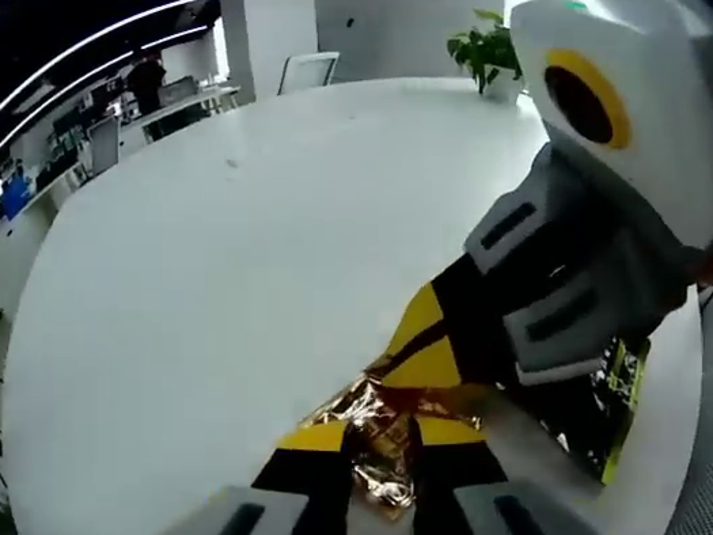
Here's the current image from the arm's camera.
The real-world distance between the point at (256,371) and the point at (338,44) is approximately 3713 millimeters.
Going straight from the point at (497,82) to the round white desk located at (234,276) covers 963 millimeters.
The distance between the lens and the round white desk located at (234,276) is 199 millimeters.
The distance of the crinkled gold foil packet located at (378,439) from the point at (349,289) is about 95 millimeters.
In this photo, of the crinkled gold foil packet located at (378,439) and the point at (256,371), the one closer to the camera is the crinkled gold foil packet located at (378,439).
